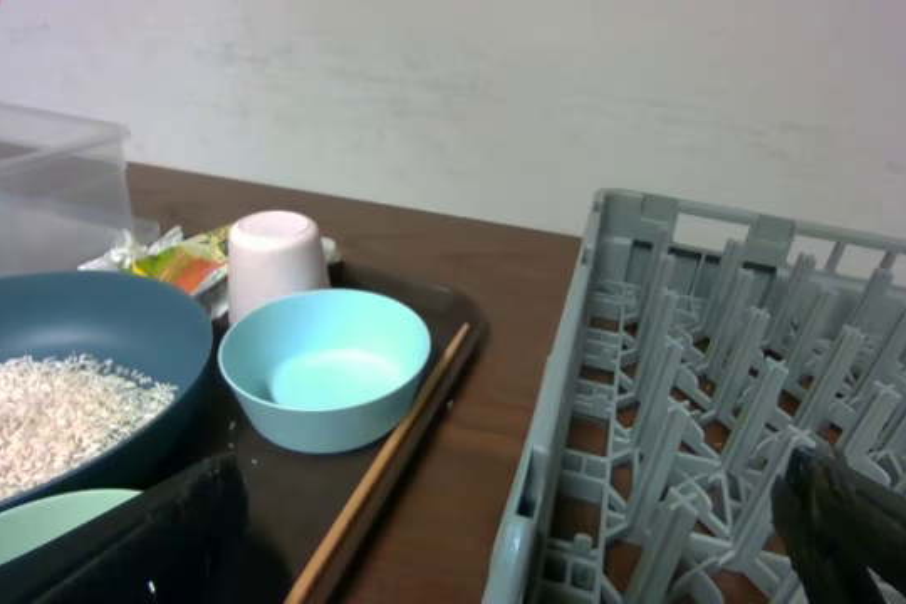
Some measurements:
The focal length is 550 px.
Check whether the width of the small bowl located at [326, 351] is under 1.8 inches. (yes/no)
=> no
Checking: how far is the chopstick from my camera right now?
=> about 9.8 inches
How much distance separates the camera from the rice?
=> about 11.8 inches
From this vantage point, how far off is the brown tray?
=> about 11.1 inches
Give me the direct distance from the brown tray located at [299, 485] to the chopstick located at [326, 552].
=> about 1.8 inches
